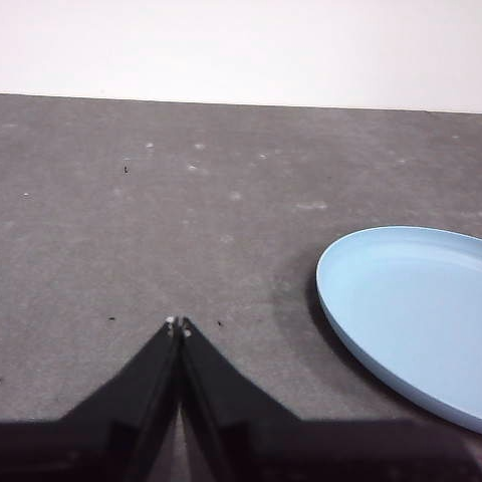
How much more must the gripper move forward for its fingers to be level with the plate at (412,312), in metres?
0.176 metres more.

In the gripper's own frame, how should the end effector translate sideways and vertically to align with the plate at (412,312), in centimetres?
Move 16.8 centimetres to the right and 9.2 centimetres down.

